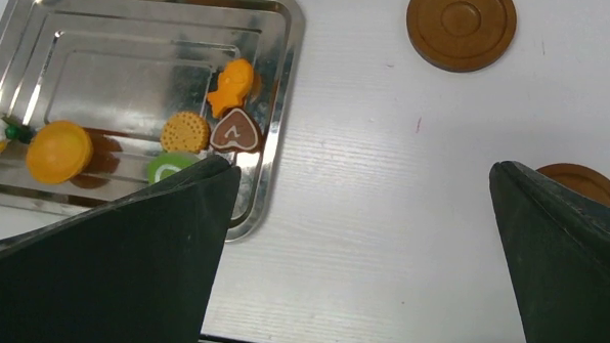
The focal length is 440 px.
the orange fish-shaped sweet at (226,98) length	6.4 cm
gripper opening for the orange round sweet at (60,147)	6.3 cm
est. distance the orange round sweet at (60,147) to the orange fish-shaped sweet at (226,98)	16.2 cm
